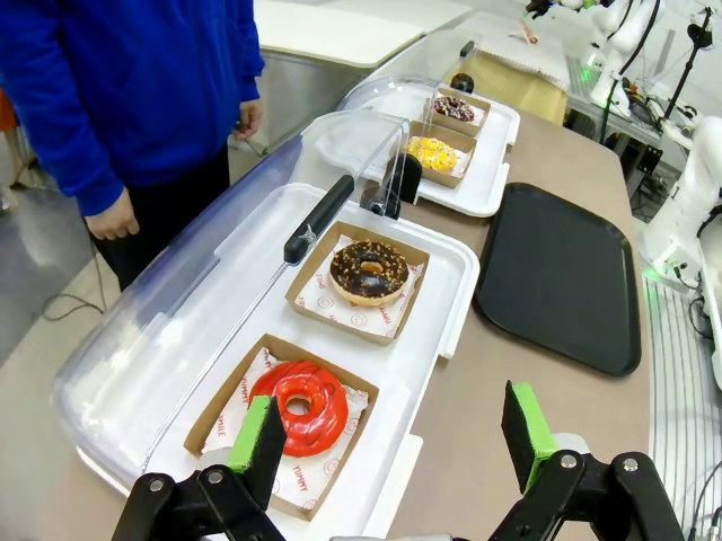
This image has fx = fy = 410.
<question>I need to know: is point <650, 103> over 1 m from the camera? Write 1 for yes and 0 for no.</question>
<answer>1</answer>
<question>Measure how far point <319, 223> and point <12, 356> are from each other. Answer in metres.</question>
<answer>~1.654 m</answer>
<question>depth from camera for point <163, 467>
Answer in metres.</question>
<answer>Maybe 0.325 m.</answer>
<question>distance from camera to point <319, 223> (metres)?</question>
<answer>The camera is 0.271 m from point <319, 223>.</answer>
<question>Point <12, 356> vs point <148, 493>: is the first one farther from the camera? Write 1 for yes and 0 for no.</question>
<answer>1</answer>
